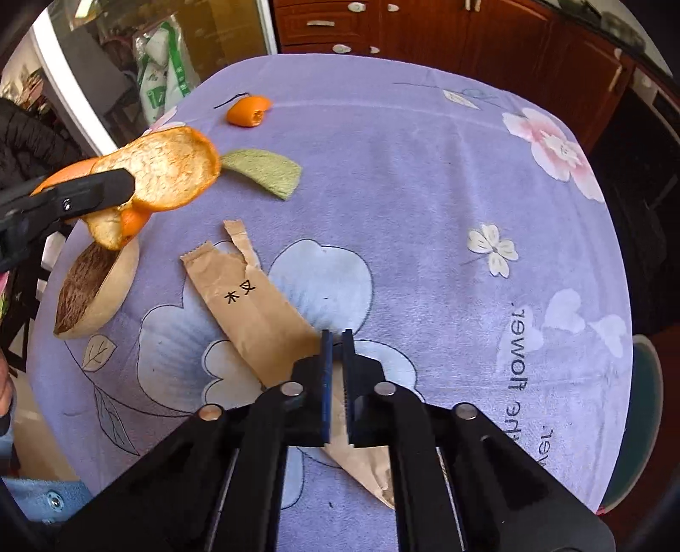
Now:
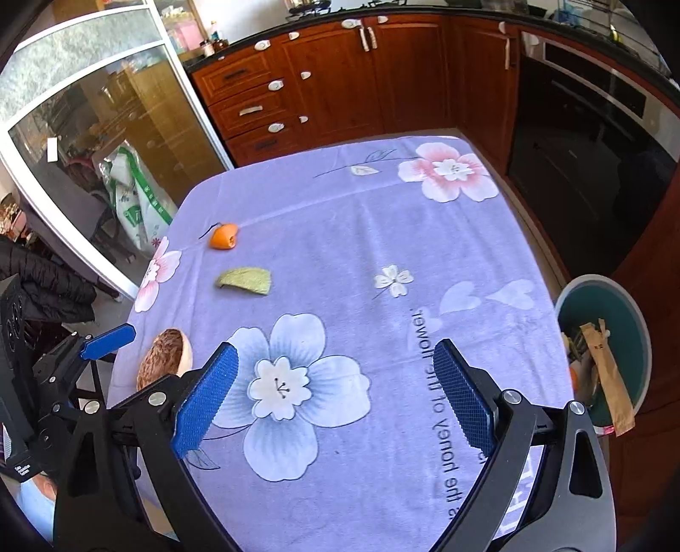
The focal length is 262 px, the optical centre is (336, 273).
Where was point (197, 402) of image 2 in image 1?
on the gripper
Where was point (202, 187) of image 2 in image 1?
[241, 65]
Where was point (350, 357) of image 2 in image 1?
[405, 355]
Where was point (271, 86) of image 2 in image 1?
[351, 6]
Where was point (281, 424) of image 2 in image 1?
hidden
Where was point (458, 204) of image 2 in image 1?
[569, 189]
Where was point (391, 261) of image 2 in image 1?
[492, 219]
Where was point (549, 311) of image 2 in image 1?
[629, 367]
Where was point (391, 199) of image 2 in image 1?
[494, 143]
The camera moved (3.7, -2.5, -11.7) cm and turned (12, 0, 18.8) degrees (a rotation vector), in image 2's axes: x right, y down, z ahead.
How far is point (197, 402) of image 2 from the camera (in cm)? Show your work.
Match in image 1: it moves with the camera, so can't triangulate
Depth ≈ 7.4 cm
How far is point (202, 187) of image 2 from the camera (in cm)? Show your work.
Match in image 1: (241, 65)
Lens distortion: too large to triangulate
Depth ≈ 49.5 cm
